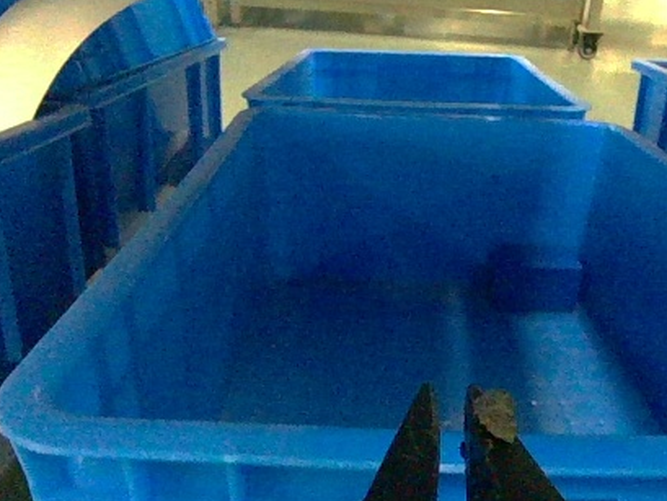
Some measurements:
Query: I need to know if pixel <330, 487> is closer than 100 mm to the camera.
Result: no
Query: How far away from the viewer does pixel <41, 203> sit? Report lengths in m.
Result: It's roughly 0.511 m from the lens.
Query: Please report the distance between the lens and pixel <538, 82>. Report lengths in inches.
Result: Roughly 30.3 in from the viewpoint.
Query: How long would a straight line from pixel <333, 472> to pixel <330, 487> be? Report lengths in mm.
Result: About 6 mm.
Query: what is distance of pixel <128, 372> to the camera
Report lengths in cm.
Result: I'd say 25.6 cm.
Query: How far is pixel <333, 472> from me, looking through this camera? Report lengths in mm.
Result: About 172 mm from the camera.
